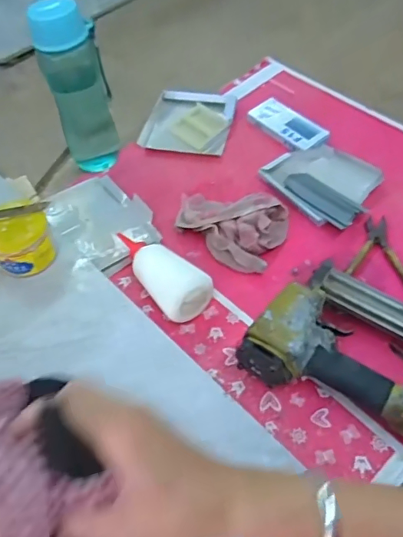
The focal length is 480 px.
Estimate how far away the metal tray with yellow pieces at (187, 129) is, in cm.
76.6
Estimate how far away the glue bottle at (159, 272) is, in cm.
58.6
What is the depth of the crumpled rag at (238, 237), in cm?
62.8
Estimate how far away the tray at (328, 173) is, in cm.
66.7
